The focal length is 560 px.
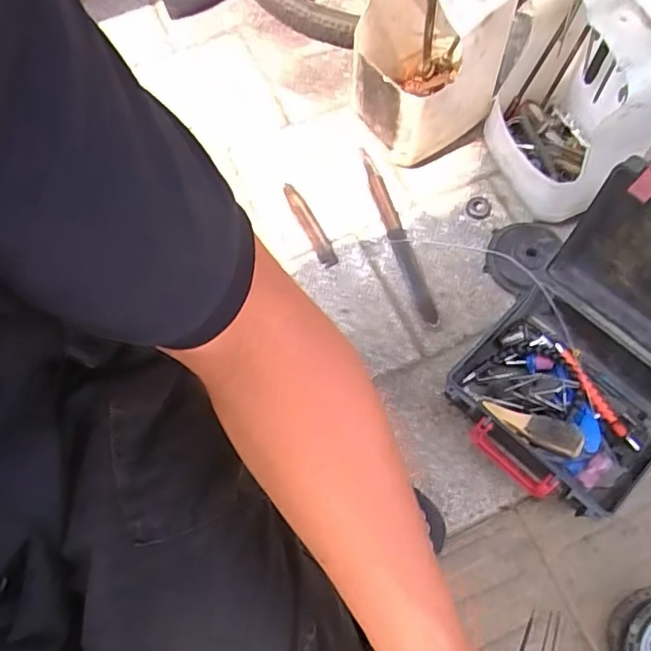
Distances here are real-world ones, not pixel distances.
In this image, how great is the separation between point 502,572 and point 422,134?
66.5cm

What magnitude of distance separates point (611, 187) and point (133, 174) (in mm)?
613

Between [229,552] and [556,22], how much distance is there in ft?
2.763

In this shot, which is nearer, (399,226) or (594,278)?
(594,278)

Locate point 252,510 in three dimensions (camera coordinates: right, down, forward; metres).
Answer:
(-0.049, 0.127, 0.377)

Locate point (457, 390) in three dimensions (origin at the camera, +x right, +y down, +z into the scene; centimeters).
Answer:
(18.5, 9.1, 76.9)

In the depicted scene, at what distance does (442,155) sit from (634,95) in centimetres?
34.9

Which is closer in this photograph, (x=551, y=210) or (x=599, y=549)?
(x=599, y=549)

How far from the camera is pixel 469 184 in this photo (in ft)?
3.202

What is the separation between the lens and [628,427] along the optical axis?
2.574ft

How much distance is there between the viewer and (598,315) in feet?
2.503

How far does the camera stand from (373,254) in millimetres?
942

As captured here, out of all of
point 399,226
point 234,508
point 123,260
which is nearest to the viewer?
point 123,260

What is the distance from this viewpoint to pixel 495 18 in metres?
0.809

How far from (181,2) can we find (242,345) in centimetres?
104.9

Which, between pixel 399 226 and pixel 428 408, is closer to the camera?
pixel 428 408

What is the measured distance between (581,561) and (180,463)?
63.9 cm

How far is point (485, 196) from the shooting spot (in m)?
0.973

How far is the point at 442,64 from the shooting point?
1033 mm

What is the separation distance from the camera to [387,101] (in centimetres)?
91.4

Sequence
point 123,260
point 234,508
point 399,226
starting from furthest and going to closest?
point 399,226, point 234,508, point 123,260

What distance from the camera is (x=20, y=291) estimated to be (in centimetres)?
22.6

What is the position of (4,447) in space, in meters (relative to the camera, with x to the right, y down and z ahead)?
(-0.172, 0.066, 0.306)
